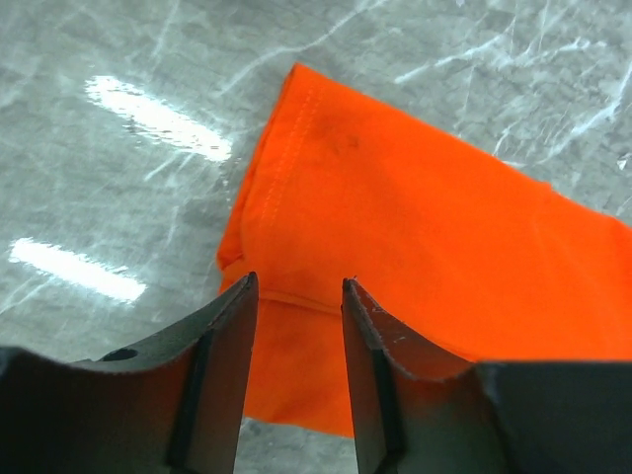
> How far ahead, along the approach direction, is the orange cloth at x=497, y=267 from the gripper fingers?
~2.6 inches
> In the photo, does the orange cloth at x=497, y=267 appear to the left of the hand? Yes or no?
No
